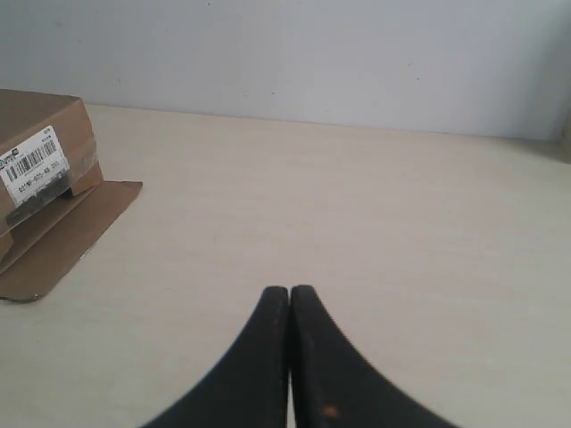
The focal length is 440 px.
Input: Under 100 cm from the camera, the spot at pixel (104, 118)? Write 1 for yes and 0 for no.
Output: 1
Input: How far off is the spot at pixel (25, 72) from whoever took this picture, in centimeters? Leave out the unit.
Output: 69.9
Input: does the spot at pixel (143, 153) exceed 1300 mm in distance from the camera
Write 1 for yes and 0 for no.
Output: 0
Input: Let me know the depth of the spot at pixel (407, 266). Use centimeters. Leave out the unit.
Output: 40.7
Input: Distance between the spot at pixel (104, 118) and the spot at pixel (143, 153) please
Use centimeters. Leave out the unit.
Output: 12.8
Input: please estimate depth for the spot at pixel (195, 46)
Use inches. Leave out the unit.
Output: 25.2
